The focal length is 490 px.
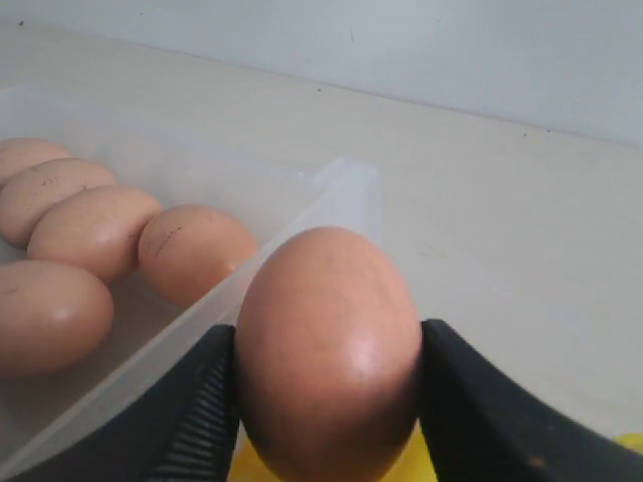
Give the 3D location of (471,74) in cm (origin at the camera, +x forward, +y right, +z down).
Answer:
(34.7, 10.6, -10.3)

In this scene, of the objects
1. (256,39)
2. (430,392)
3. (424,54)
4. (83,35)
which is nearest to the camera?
(430,392)

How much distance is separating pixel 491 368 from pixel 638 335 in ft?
0.489

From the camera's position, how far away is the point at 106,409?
0.367 ft

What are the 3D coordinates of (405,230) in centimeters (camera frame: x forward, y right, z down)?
(26.4, 4.6, 0.4)

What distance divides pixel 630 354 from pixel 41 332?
0.217 metres

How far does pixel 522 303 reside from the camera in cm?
21.9

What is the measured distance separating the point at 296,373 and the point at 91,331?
0.390 feet

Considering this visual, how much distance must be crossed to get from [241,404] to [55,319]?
3.99 inches

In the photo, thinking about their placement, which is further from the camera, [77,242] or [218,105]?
[218,105]

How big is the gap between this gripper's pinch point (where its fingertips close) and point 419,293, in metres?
0.116

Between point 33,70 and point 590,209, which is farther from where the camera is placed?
point 33,70

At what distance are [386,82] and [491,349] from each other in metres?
0.246

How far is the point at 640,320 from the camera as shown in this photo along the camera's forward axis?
0.209 metres

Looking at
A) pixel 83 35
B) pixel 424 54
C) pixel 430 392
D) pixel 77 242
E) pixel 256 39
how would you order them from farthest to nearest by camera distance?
pixel 83 35 → pixel 256 39 → pixel 424 54 → pixel 77 242 → pixel 430 392

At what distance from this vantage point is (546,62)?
1.037 ft

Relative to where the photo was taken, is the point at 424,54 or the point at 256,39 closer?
the point at 424,54

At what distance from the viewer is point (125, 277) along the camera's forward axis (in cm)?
22.4

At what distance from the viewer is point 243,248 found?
18.8cm

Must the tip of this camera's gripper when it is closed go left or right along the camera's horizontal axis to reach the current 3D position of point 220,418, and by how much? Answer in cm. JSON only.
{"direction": "left", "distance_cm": 2.1}

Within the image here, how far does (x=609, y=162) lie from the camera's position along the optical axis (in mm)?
304

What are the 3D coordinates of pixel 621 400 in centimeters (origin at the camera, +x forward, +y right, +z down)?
(18.1, 10.9, 6.4)

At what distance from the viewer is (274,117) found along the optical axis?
379 millimetres

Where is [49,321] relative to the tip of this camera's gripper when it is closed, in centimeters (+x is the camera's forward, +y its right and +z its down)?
(4.8, -9.2, 0.0)

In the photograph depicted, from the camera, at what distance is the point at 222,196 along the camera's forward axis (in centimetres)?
22.6

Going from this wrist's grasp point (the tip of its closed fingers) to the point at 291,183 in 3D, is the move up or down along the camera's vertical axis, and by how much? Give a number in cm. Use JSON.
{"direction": "up", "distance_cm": 4.9}

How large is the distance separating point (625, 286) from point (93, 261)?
0.756 ft
